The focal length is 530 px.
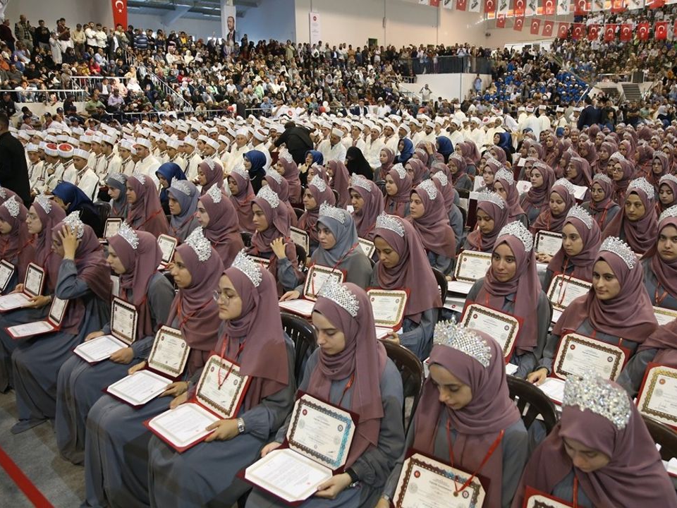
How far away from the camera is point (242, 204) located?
590 cm

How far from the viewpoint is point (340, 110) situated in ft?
60.4

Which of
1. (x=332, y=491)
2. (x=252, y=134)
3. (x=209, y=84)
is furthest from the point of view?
(x=209, y=84)

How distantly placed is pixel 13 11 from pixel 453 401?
22393 mm

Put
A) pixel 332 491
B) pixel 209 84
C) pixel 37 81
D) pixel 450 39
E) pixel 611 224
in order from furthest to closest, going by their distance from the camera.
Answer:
pixel 450 39 → pixel 209 84 → pixel 37 81 → pixel 611 224 → pixel 332 491

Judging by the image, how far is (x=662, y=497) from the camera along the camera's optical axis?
1416 mm

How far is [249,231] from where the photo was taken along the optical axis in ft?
18.5

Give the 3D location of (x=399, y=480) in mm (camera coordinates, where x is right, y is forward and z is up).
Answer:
(219, 1863, -805)

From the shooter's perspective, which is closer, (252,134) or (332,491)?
(332,491)

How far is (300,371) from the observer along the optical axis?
2.77 metres

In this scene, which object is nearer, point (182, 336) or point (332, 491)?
point (332, 491)

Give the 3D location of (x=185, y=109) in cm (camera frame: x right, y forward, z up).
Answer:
(-447, 1589, 426)

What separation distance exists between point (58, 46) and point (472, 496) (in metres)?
18.1

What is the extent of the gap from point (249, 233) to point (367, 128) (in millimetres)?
7064

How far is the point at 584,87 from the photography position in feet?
68.5

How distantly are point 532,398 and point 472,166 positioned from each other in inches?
281

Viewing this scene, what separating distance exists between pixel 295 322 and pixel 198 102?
1487 cm

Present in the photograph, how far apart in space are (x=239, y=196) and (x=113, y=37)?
14.1 metres

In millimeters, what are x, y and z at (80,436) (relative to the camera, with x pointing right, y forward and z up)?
(-1467, 3148, -1044)

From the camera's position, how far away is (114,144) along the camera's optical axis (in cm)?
951

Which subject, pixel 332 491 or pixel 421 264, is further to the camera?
pixel 421 264

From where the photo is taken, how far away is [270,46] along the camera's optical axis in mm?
21438

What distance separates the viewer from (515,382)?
2094mm
